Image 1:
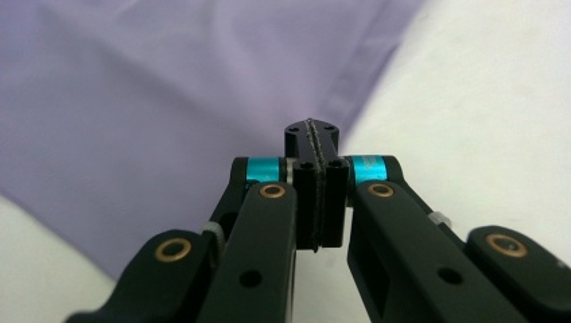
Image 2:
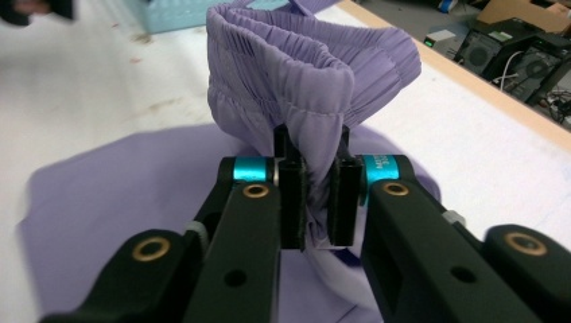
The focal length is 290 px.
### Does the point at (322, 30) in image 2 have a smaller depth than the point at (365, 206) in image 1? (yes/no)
no

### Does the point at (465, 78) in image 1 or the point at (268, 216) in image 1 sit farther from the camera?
the point at (465, 78) in image 1

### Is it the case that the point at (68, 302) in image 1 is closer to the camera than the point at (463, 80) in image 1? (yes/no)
yes

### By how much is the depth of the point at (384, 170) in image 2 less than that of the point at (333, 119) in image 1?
116 millimeters

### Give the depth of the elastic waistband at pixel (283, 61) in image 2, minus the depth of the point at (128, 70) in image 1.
-113 millimeters

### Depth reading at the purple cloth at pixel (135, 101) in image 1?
210 millimeters

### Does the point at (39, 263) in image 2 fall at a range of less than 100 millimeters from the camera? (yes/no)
no

